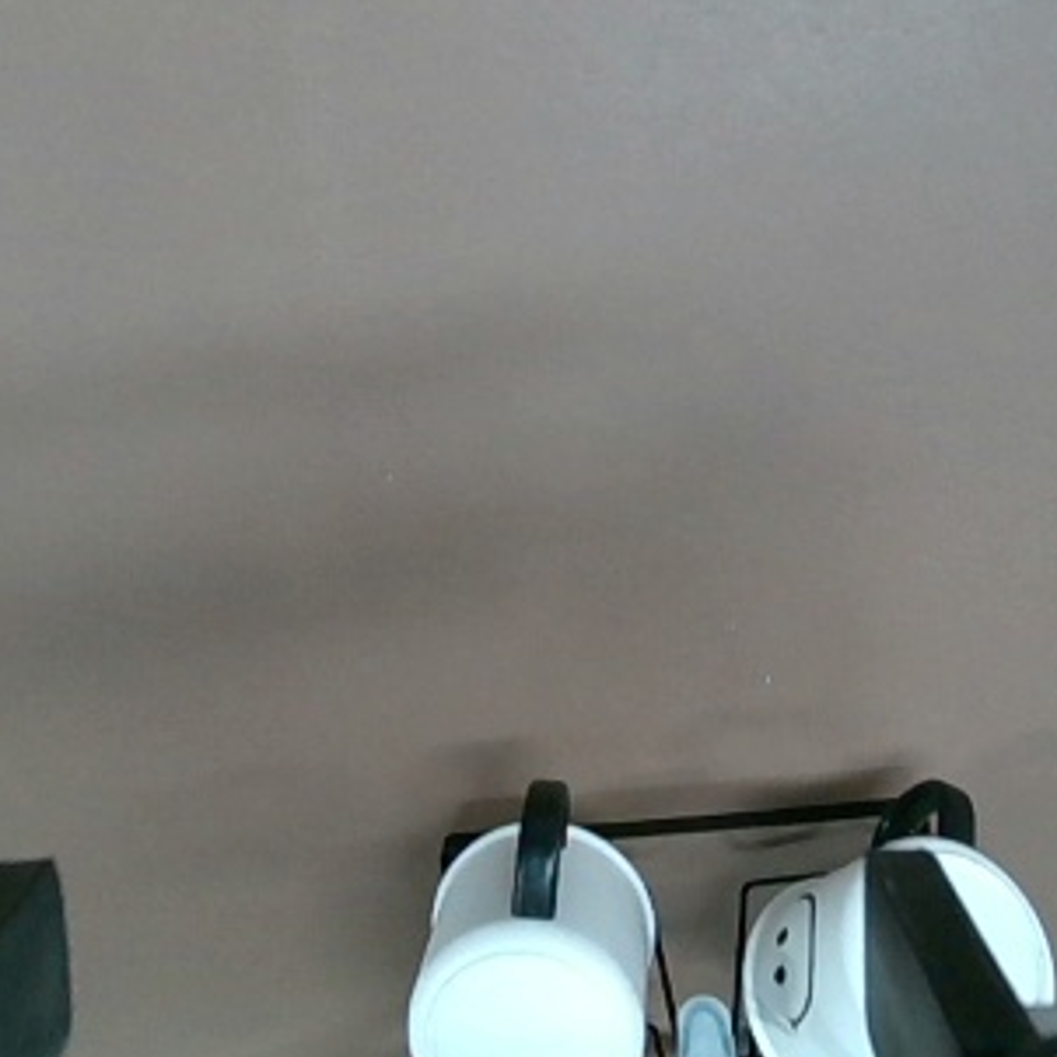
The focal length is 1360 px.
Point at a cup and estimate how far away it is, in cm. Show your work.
Position in the image: (544, 929)
Endpoints: (426, 952), (646, 976)
Span in the image = √((646 - 426)² + (976 - 952)²) = 221 px
Actual span ≈ 8.4 cm
Depth = focal length · actual span / span in the image = 1360 · 8.4 / 221 = 51.7 cm
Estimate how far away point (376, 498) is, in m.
0.61
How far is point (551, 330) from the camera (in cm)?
59.3
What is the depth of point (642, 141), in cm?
57.5
